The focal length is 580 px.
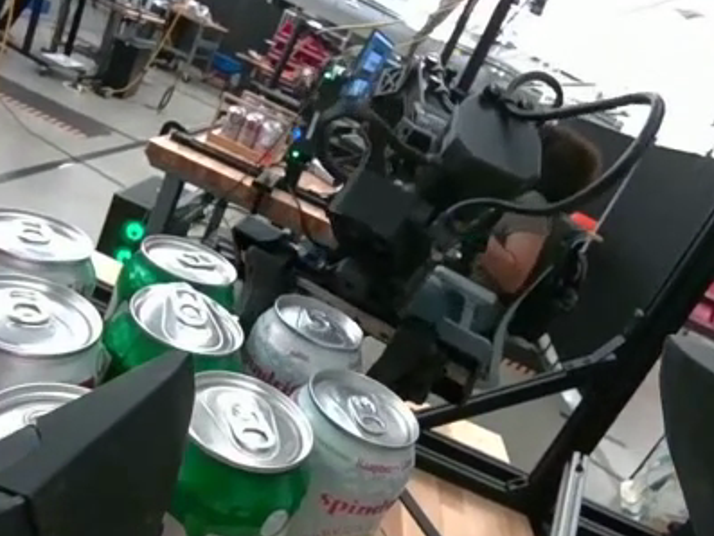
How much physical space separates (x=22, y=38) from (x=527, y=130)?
19.289 feet

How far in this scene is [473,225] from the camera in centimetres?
37.9

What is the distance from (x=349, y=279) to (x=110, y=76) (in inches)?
219.73

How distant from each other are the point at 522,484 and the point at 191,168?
4.303 feet

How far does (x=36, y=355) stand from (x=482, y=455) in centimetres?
73.3

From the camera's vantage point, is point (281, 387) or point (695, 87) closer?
point (281, 387)

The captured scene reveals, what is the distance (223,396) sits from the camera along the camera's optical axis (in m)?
0.22

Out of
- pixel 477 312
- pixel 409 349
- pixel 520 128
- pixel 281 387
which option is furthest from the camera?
pixel 477 312

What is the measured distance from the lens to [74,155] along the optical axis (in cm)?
376.1

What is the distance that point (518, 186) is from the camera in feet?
1.17

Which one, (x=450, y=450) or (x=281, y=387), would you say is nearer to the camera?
(x=281, y=387)

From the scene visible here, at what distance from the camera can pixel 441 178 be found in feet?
1.19

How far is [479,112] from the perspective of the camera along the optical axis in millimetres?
375

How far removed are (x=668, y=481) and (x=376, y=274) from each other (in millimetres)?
3162

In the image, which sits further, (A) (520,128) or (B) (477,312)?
(B) (477,312)

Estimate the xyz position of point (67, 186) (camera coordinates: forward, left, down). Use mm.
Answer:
(3330, 1690, -477)

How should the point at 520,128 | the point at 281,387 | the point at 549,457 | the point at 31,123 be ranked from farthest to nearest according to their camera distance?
the point at 31,123
the point at 549,457
the point at 520,128
the point at 281,387

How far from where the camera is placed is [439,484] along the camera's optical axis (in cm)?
74.8

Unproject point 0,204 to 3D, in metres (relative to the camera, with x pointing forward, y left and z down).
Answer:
(2.787, 1.752, -0.314)

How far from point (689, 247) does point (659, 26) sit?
4721mm

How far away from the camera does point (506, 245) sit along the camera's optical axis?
6.357 ft

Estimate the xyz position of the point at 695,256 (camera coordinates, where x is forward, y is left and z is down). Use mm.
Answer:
(679, -386, -13)

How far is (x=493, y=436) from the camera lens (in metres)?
0.94
